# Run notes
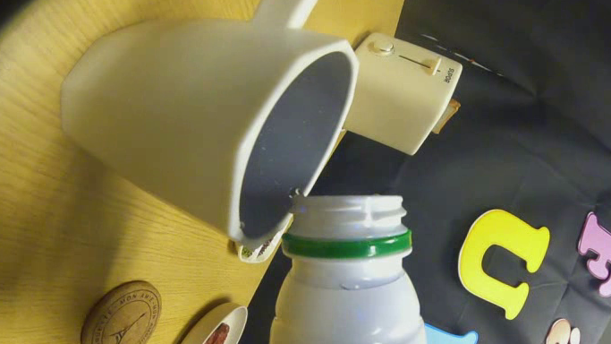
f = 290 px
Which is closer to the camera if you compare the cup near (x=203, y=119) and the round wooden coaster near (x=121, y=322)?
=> The cup
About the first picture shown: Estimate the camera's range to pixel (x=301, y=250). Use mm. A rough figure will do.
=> ~78 mm
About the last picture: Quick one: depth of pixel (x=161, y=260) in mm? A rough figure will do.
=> ~210 mm
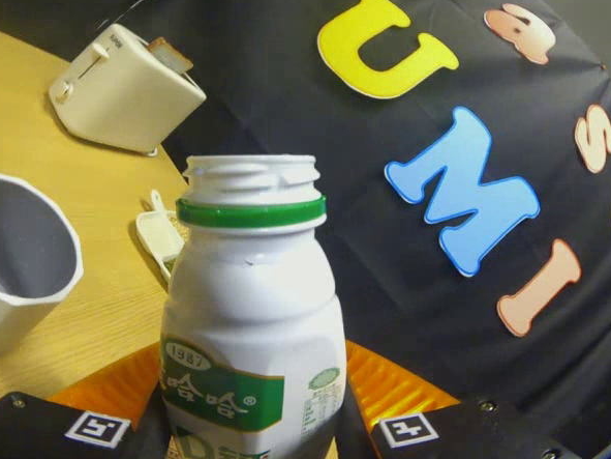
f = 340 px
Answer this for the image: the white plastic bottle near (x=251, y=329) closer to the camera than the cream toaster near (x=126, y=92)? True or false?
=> True
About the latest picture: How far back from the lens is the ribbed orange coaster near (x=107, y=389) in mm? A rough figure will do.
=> ~87 mm
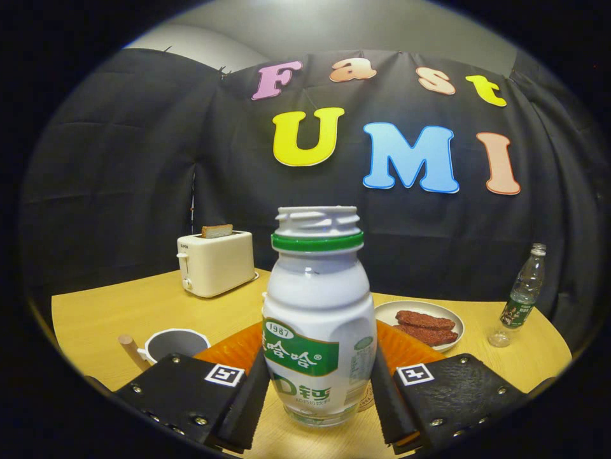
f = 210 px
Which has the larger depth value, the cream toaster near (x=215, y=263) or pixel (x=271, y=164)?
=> Pixel (x=271, y=164)
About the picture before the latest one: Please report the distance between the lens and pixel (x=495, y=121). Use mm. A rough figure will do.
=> ~704 mm
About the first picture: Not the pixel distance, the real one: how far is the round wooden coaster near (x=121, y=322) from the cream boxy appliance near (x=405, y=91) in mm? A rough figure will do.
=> ~425 mm
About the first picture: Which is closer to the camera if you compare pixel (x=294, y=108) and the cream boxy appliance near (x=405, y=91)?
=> Pixel (x=294, y=108)
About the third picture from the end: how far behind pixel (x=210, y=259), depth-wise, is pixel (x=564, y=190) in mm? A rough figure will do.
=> ~431 mm
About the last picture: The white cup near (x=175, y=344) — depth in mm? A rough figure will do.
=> ~159 mm
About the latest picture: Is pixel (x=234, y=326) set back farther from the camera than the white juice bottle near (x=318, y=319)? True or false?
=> True
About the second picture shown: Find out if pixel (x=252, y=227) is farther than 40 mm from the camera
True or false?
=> True
